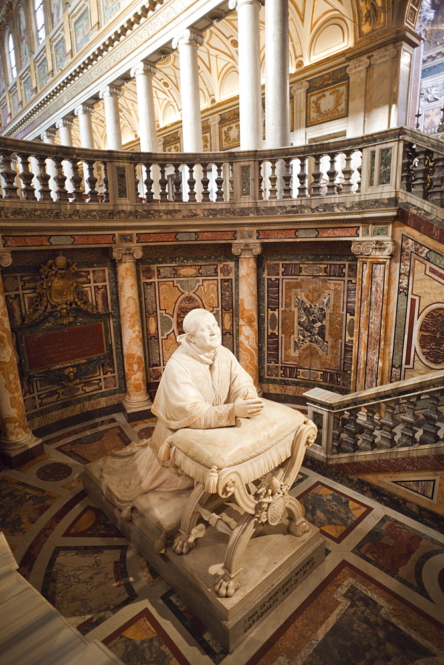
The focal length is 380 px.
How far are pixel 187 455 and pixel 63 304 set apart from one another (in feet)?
14.8

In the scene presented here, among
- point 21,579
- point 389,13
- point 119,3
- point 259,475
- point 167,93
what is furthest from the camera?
point 167,93

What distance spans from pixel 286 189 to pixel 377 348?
3.01m

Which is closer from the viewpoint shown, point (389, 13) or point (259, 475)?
point (259, 475)

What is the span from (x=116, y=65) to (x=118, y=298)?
8173 mm

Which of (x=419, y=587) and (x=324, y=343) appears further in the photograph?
(x=324, y=343)

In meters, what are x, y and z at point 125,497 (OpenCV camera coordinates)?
(-1.03, 1.77, 4.11)

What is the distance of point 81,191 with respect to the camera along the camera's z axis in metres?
6.07

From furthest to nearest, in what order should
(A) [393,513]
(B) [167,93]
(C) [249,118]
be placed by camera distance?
(B) [167,93] > (C) [249,118] > (A) [393,513]

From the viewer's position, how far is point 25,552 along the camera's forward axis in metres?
4.06

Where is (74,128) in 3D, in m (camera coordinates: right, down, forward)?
(-8.01, -11.03, 20.81)

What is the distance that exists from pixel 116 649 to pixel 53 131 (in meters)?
18.5

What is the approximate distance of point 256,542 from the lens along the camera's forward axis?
3580mm

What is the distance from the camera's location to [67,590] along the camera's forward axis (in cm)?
359

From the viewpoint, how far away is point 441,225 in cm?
498

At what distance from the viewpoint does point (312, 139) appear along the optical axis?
38.5ft

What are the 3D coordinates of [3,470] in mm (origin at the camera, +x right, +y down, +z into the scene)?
(-3225, 2037, 5676)

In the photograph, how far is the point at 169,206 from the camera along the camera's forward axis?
6.60 meters

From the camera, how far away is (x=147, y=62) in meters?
10.1

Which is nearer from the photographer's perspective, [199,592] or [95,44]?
[199,592]

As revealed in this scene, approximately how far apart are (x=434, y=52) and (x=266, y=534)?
1541 centimetres

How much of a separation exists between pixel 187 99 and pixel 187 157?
290 cm

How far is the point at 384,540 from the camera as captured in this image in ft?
13.4
